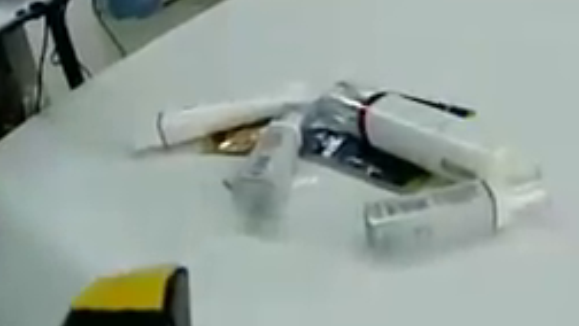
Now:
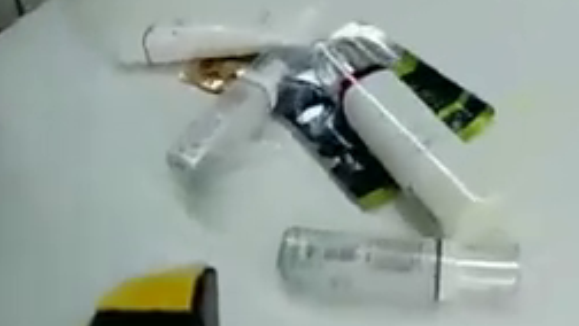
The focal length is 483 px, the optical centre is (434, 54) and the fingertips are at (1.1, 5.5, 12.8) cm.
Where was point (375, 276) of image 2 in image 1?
[448, 215]
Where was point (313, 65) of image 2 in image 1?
[323, 113]
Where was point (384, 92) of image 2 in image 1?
[395, 108]
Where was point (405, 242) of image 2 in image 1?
[460, 188]
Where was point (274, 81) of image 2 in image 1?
[298, 126]
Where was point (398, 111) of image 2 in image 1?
[410, 117]
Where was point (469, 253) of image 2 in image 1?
[508, 183]
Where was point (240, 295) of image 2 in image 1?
[330, 270]
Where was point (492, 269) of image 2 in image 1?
[527, 188]
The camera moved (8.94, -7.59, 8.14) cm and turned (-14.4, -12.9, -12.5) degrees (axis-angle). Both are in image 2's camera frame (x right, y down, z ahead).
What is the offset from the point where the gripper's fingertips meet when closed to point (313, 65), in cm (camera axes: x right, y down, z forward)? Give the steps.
In image 1: (323, 113)
Lens distortion: small
With the camera's turn undone = (323, 113) rotated by (14.4, 12.9, 12.5) degrees = (436, -22)
Shift in x = 436 - 313 = 123 px
Pixels from centre = 436 - 434 = 2 px
Depth = (focal length * move right - pixels from centre * move ahead) / shift = (483 * 8.94 - 2 * 8.14) / 123 = (4318.02 - 16.28) / 123 = 4301.74 / 123 = 35.0 cm
Right of the camera ~ -9.0 cm
Down from the camera ~ 0.8 cm
From the fingertips = (right, down, depth) - fingertips = (-9.0, 0.8, 35.0) - (1.1, 5.5, 12.8) = (-10.1, -4.7, 22.2) cm
Would the fingertips close on that exact spot? no
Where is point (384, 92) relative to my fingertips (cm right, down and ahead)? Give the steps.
In image 1: (395, 108)
Lens distortion: small
With the camera's turn undone = (395, 108) rotated by (14.4, 12.9, 12.5) degrees = (507, -11)
Shift in x = 507 - 384 = 123 px
Pixels from centre = 507 - 434 = 73 px
Depth = (focal length * move right - pixels from centre * move ahead) / shift = (483 * 8.94 - 73 * 8.14) / 123 = (4318.02 - 594.22) / 123 = 3723.8 / 123 = 30.3 cm
Right of the camera = (x - centre x) * depth / focal length = (384 - 434) * 30.3 / 483 = -3.1 cm
Down from the camera = (y - centre y) * depth / focal length = (92 - 54) * 30.3 / 483 = 2.4 cm
From the fingertips = (right, down, depth) - fingertips = (-3.1, 2.4, 30.3) - (1.1, 5.5, 12.8) = (-4.2, -3.1, 17.5) cm
Would the fingertips close on that exact spot? no
